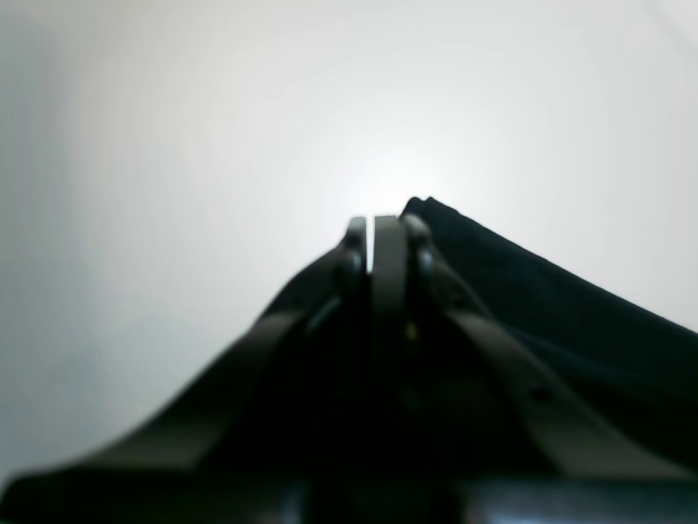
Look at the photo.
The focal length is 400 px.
[request] Does the surface at (352, 52) fall at a range of less than 0.4 m from the camera?
[reply] yes
[request] Checking: how far is the surface at (122, 43) from my camera right now? A rough figure will do.
[reply] 0.23 m, roughly.
[request] For this photo, is the surface at (19, 280) or the surface at (381, 100) closer to the camera?
[reply] That would be the surface at (19, 280).
[request] How much distance lies between the surface at (352, 52) and the surface at (122, 43), point to point? A rough figure will do.
[reply] roughly 0.13 m
